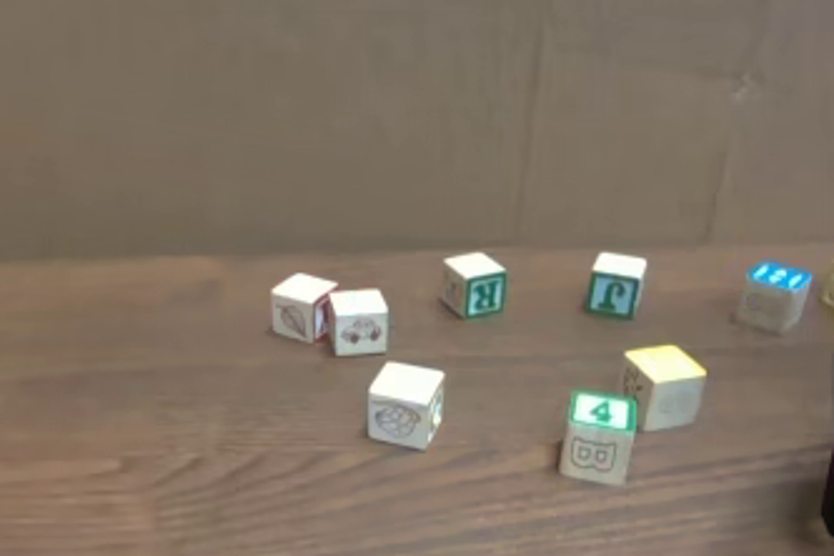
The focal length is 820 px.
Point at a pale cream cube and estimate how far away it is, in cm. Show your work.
Position in the image: (406, 386)
Endpoints: (397, 445), (413, 366)
Span in pixels = √((413 − 397)² + (445 − 366)²) = 81 px
True span ≈ 4.0 cm
Depth = focal length × true span ÷ span in pixels = 820 × 4.0 ÷ 81 = 40.5 cm
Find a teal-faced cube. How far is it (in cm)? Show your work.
Position in the image: (474, 276)
Endpoints: (444, 285), (507, 285)
Span in pixels = 507 − 444 = 63 px
True span ≈ 3.9 cm
Depth = focal length × true span ÷ span in pixels = 820 × 3.9 ÷ 63 = 50.8 cm
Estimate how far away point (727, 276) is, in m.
0.566
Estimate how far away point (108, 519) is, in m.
0.361
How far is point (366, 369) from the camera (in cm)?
46.8
